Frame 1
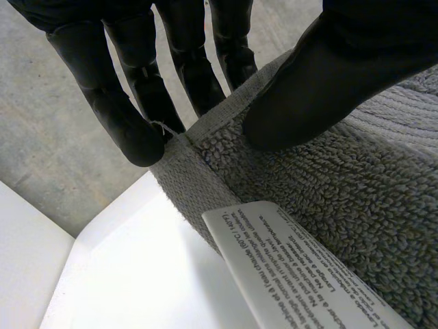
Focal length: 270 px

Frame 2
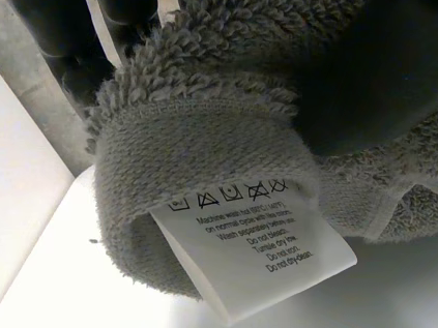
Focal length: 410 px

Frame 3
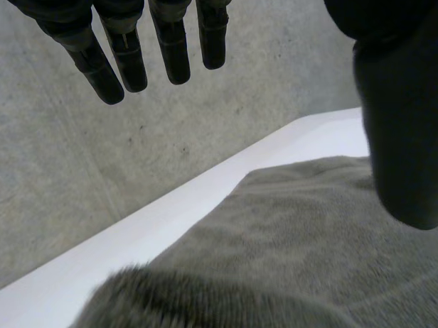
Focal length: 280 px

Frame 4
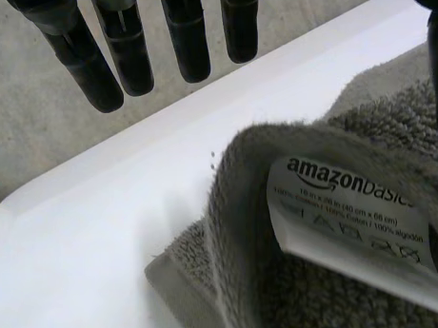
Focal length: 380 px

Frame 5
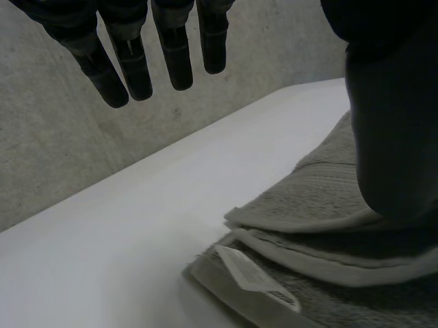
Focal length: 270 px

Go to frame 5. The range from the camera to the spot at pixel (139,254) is 28.8 centimeters.
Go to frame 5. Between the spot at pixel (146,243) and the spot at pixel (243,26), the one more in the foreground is the spot at pixel (146,243).
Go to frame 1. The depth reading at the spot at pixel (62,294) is 33.8 centimeters.
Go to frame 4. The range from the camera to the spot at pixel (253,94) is 43.7 centimeters.
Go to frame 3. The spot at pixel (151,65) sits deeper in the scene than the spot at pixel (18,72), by 13.9 centimeters.
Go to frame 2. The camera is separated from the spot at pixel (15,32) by 58.5 centimeters.
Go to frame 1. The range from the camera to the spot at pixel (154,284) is 22.2 centimeters.
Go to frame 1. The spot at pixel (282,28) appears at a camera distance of 54.9 centimeters.
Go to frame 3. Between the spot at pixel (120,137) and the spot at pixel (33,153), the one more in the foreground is the spot at pixel (33,153).
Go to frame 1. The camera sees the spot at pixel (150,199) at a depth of 39.2 centimeters.
